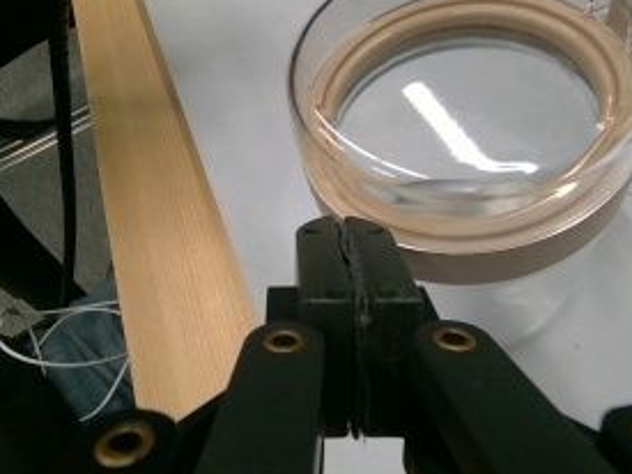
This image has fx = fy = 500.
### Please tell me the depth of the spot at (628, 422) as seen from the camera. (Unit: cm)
5.8

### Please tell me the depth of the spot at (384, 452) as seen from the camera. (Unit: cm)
17.6

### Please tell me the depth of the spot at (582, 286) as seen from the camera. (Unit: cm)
18.3

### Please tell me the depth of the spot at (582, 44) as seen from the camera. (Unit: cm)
11.9

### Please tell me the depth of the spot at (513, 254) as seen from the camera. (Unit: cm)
10.9

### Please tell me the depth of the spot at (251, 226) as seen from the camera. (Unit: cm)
22.9

